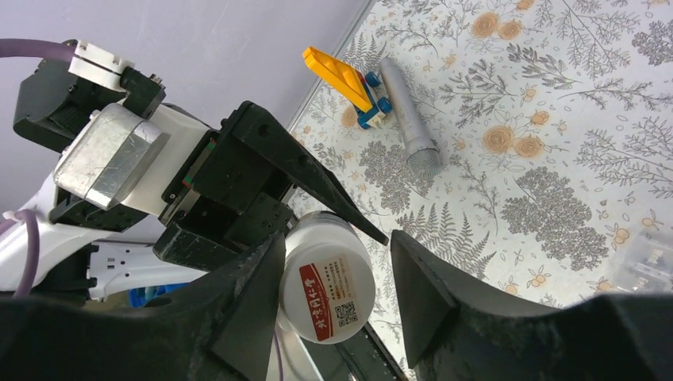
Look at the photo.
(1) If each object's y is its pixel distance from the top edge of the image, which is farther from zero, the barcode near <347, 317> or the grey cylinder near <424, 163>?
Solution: the barcode
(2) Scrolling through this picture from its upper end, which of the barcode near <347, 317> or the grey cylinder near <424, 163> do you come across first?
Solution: the grey cylinder
